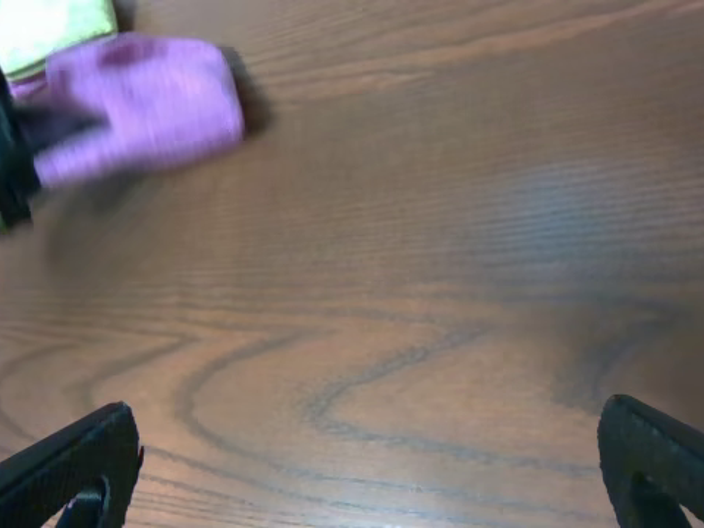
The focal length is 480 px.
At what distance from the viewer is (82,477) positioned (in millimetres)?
81

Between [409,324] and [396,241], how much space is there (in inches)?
2.08

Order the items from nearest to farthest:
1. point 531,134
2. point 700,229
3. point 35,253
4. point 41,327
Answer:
1. point 700,229
2. point 531,134
3. point 41,327
4. point 35,253

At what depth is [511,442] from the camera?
0.222m

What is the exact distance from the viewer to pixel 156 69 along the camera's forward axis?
360mm

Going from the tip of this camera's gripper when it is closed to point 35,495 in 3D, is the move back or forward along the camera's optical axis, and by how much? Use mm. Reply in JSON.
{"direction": "back", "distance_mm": 24}

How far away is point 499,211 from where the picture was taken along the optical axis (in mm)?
266

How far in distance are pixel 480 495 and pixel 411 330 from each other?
87 millimetres

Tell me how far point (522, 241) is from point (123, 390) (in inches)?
11.02

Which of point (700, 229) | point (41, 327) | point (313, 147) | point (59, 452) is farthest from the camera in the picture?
point (41, 327)

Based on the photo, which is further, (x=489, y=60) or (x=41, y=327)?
(x=41, y=327)

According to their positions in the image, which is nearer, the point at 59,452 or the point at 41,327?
the point at 59,452

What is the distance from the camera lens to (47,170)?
331mm

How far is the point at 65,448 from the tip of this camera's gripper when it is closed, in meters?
0.051

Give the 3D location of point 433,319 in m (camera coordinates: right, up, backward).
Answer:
(0.044, -0.030, -0.259)

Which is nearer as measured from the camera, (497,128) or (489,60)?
(497,128)

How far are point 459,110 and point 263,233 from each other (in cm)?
15.4

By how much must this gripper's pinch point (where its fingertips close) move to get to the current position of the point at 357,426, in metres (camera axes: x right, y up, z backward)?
(0.002, -0.052, -0.160)

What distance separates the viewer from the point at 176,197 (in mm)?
384

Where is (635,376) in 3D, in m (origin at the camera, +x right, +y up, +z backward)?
(0.128, -0.050, -0.211)

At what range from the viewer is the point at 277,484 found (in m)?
0.261

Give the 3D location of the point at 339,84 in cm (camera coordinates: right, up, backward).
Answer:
(-0.9, 13.4, -35.5)

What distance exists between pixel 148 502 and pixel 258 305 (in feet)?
0.444

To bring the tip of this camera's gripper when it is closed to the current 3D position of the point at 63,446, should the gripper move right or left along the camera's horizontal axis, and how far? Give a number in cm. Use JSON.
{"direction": "left", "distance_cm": 4.8}

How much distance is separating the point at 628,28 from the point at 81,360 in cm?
43.1

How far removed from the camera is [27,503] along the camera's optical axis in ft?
0.229

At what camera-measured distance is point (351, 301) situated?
284 mm
